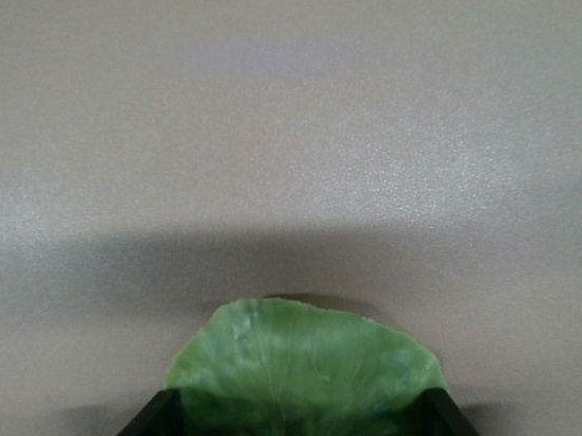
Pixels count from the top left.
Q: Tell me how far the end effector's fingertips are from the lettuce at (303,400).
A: I estimate 3.8 cm.
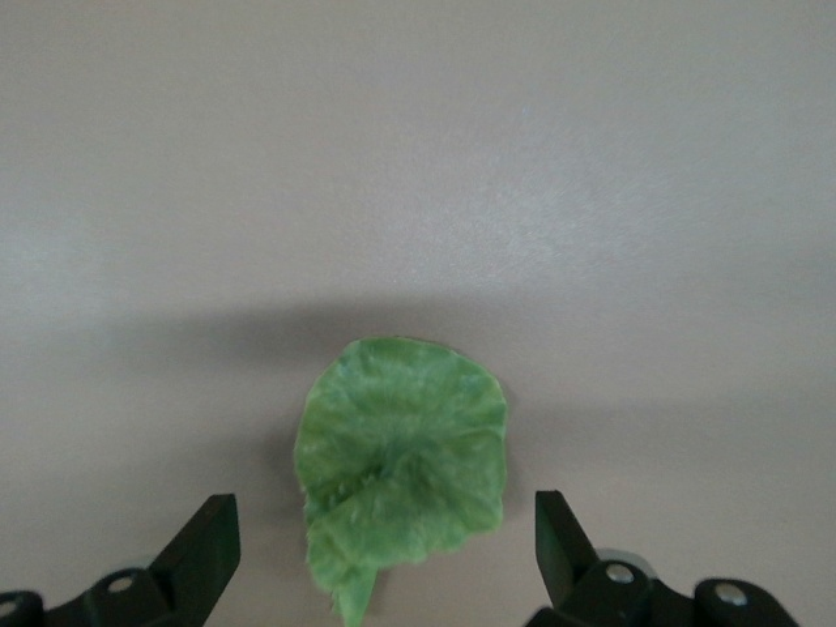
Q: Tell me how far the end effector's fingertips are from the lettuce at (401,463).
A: I estimate 9.4 cm.
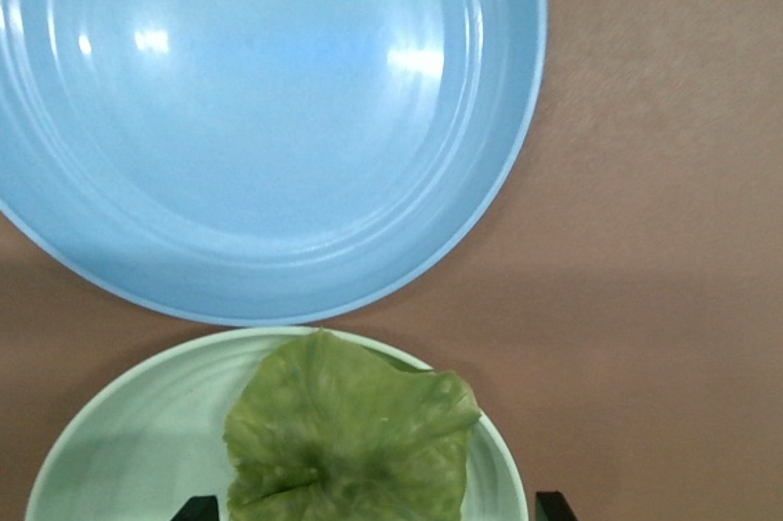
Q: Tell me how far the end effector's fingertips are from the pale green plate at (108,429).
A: I estimate 11.7 cm.
